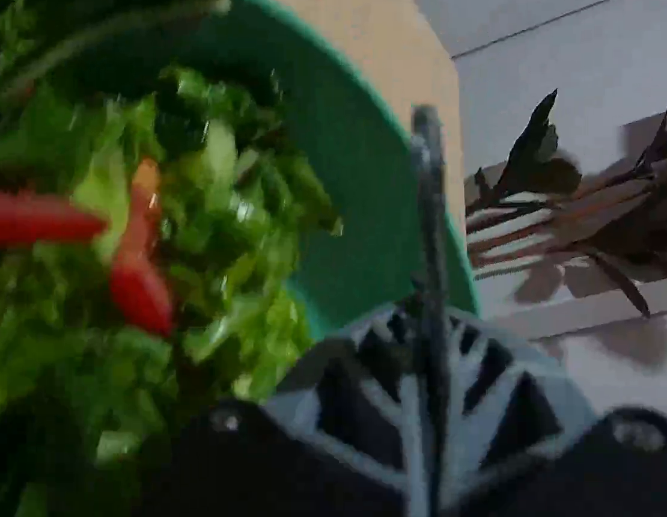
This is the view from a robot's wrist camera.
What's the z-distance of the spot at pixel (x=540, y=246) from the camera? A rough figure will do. The estimated depth of the spot at pixel (x=540, y=246) from the camera is 1.4 m.
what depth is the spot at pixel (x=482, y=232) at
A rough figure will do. From the lens, the spot at pixel (x=482, y=232) is about 1.6 m away.
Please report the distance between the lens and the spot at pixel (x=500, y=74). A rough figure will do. The estimated depth of the spot at pixel (x=500, y=74) from the camera is 2.1 m.
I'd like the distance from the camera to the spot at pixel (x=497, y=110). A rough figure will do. The depth of the spot at pixel (x=497, y=110) is 2.1 m.
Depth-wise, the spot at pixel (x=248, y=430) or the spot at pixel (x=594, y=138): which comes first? Comparing how far the spot at pixel (x=248, y=430) and the spot at pixel (x=594, y=138) are from the camera, the nearer is the spot at pixel (x=248, y=430).
